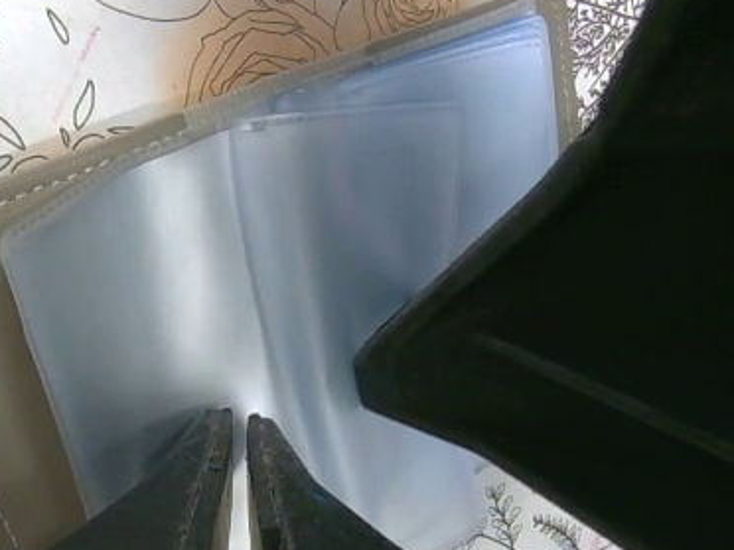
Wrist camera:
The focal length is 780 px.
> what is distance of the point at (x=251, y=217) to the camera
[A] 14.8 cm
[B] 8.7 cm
[A]
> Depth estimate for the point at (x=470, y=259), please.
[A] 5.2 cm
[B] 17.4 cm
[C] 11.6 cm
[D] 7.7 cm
[C]
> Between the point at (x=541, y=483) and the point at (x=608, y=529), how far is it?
1.3 cm
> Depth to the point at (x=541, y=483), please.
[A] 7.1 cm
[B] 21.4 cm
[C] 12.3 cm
[C]
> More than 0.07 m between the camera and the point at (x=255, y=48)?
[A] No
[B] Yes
[B]
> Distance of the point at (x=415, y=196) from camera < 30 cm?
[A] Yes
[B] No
[A]
